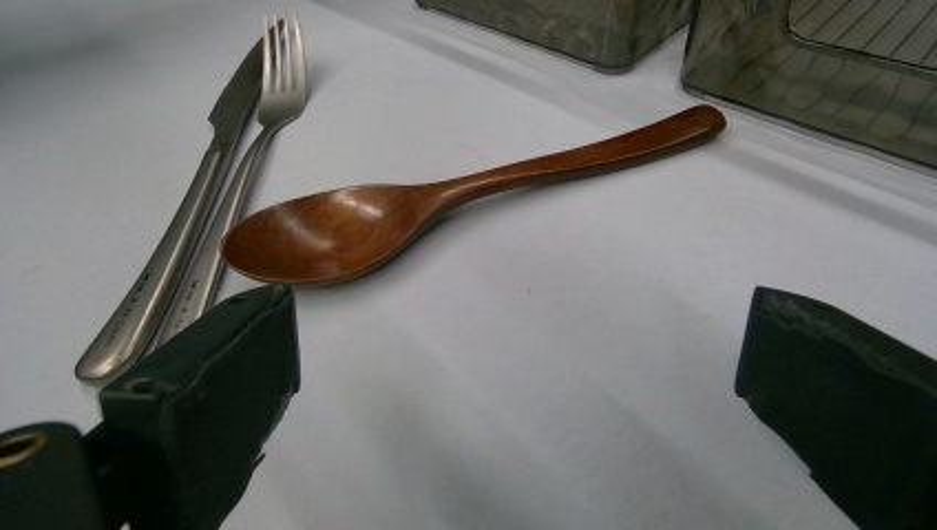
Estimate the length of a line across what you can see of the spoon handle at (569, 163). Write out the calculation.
True size ≈ 10.7 cm
Edges: (440, 202), (724, 118)
Apparent size = √((724 − 440)² + (202 − 118)²) = 296 px
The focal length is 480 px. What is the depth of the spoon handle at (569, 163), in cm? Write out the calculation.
Depth = focal length × true size / apparent size = 480 × 10.7 / 296 = 17.4 cm
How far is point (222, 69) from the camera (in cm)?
27.0
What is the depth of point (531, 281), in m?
0.149
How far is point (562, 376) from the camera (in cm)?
12.9
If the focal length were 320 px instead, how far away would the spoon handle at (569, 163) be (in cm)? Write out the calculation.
Depth = focal length × true size / apparent size = 320 × 10.7 / 296 = 11.6 cm
